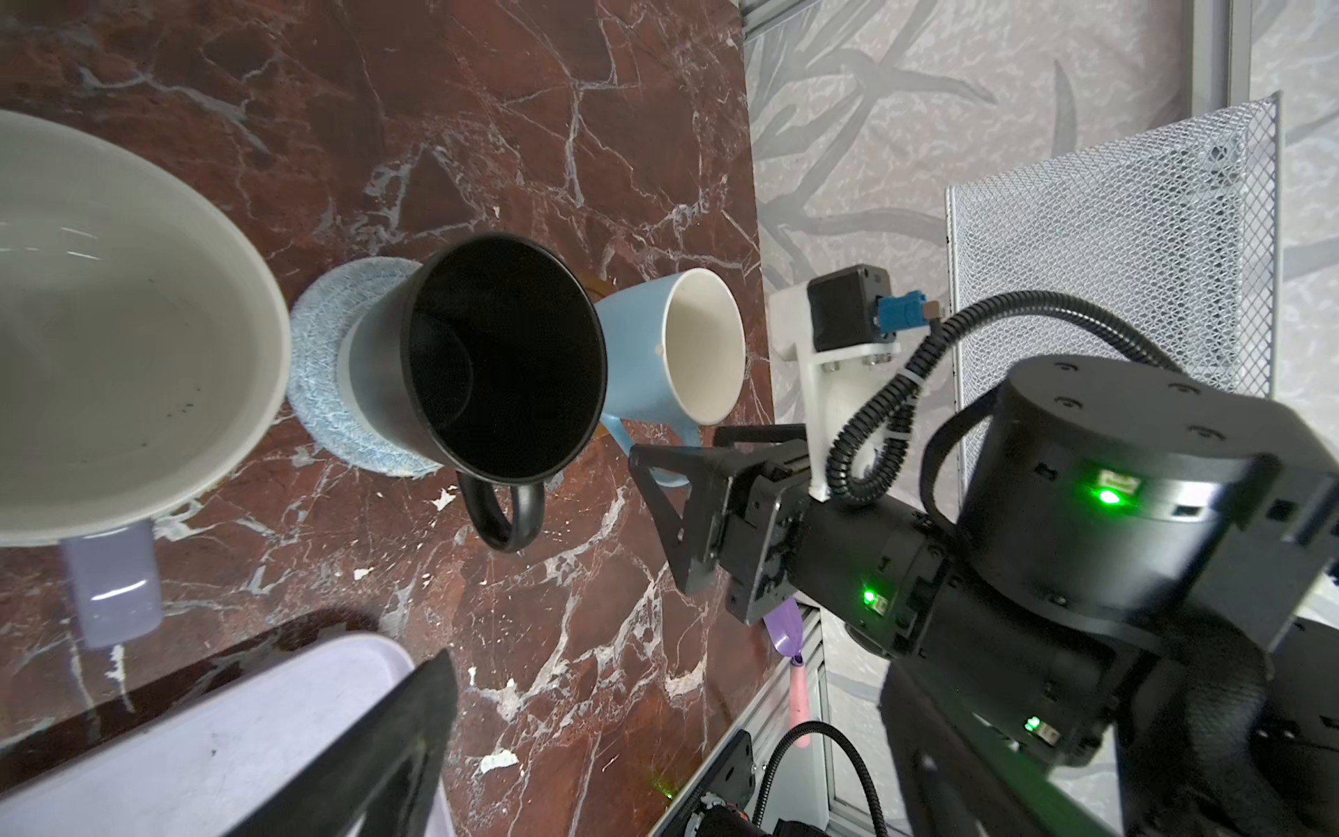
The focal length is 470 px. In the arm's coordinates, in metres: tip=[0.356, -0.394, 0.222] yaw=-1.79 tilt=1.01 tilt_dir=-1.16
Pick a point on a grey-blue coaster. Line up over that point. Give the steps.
Grey-blue coaster: pixel (319, 392)
Where the gripper would land: (327, 548)
Offset right in the image ≈ -0.007 m
Offset up in the image ≈ 0.069 m
Image right, in the arm's axes = (cos(yaw), sin(yaw)) = (cos(-1.79), sin(-1.79)) = (-0.217, -0.976)
Image up, in the arm's axes = (-sin(yaw), cos(yaw)) = (0.976, -0.217)
Move = offset right × image right + offset up × image up = -0.007 × (-0.217, -0.976) + 0.069 × (0.976, -0.217) = (0.069, -0.008) m
Target = tip + move = (0.356, -0.394) + (0.069, -0.008) = (0.425, -0.402) m
Distance to move = √(0.069² + (-0.008)²) = 0.069 m
Lined up before moving (within 0.02 m)? 0.069 ≥ 0.02, so no
